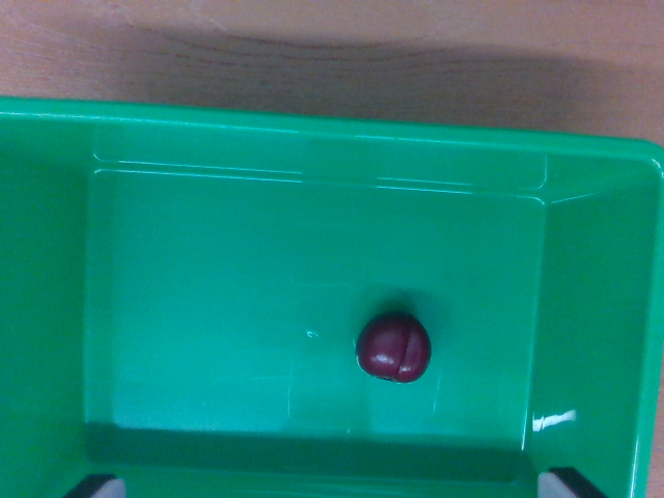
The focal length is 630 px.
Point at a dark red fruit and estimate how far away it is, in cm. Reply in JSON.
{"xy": [392, 350], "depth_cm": 44.8}
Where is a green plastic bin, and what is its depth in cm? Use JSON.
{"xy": [199, 259], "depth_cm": 47.7}
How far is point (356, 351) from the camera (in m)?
0.464
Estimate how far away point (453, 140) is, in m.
0.343
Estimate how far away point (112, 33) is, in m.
0.459
